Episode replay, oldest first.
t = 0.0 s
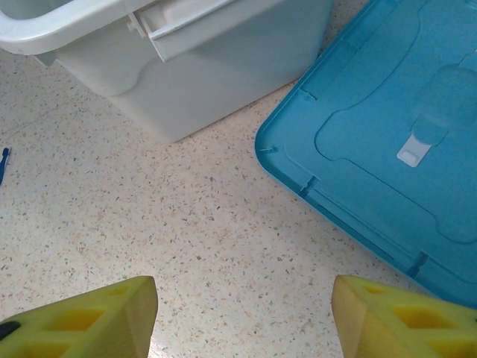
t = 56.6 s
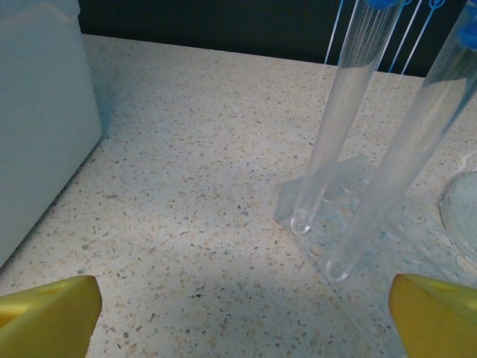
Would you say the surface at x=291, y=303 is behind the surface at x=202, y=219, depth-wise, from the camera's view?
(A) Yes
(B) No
B
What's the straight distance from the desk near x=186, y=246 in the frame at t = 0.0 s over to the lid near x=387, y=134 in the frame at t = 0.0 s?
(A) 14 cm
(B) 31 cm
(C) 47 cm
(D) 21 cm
D
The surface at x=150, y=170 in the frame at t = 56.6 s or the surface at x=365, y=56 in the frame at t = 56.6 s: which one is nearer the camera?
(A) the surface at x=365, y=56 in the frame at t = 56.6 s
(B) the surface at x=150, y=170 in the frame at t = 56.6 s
A
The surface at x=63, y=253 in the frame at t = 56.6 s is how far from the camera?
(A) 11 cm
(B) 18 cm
B
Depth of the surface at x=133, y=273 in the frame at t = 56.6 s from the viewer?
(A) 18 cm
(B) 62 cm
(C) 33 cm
A
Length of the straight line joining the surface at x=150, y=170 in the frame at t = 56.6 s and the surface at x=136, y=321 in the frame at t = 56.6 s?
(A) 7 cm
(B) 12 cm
B
